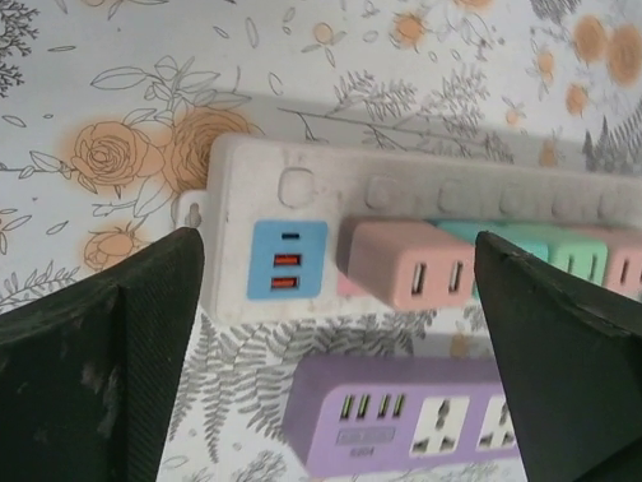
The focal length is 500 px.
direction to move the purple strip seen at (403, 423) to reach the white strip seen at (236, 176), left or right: left
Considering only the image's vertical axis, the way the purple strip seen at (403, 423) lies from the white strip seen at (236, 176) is down.
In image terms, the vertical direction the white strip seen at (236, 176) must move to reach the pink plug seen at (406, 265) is down.
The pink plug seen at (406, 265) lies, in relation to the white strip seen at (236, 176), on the right side of it in the image.
